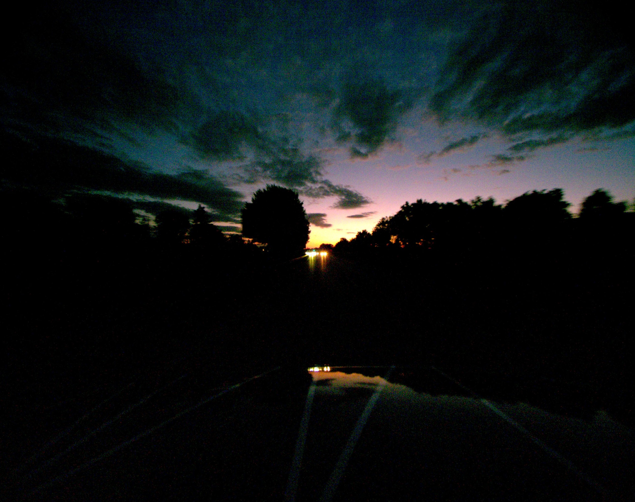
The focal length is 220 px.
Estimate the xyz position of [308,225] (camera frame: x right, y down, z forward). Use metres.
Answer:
(-2.56, -6.67, 52.93)

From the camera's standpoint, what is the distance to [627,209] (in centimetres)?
2522

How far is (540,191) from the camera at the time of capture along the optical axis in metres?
45.6

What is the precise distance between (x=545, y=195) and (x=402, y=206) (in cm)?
2414

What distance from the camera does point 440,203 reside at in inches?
1606

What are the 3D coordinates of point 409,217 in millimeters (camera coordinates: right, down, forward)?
(19732, -7893, 48262)

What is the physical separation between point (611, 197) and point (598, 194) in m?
1.17

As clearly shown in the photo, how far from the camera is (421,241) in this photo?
4692 centimetres

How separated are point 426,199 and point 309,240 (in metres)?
32.8

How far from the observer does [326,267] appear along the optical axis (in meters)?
21.4

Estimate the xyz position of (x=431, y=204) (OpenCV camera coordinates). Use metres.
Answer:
(20.96, -9.12, 41.41)

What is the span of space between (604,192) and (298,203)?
38.3 meters

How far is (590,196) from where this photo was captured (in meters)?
27.0

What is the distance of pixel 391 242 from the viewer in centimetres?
6076

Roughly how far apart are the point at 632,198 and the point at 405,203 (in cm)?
3081

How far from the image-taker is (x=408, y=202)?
50488 mm

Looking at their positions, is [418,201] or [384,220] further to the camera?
[384,220]

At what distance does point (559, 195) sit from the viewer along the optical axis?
37932 millimetres

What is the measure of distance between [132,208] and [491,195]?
56.5 meters
